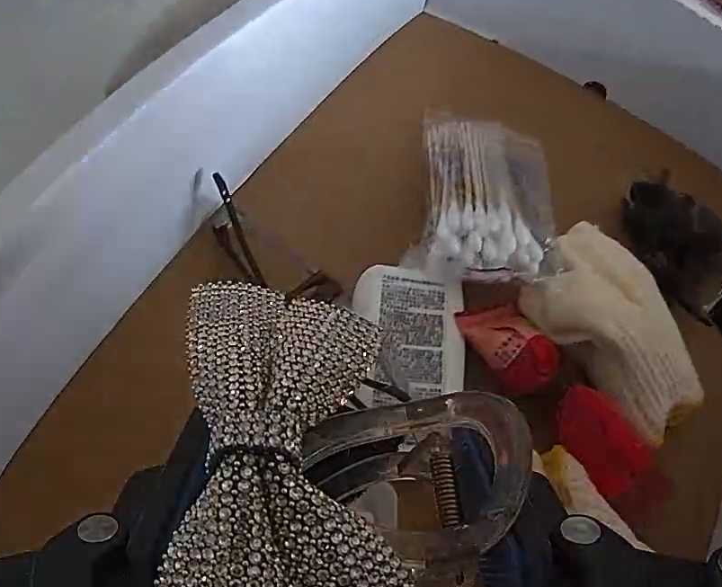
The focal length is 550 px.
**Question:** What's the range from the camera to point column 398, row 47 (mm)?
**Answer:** 324

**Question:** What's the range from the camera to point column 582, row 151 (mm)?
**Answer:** 300

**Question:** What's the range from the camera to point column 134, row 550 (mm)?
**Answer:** 72

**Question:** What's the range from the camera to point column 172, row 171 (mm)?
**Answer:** 191

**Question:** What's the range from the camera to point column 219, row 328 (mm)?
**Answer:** 91

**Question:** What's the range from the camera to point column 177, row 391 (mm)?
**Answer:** 198

